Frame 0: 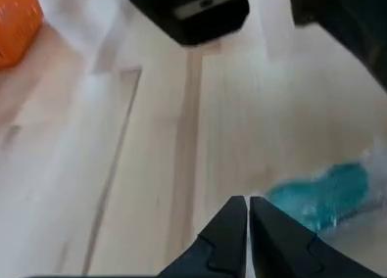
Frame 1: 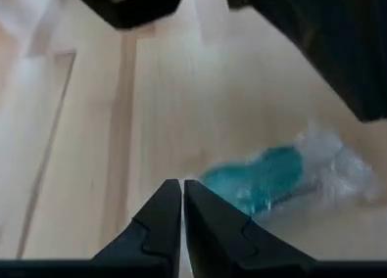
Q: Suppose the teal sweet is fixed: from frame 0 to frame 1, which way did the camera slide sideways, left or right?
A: Right.
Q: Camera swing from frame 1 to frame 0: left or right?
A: Left.
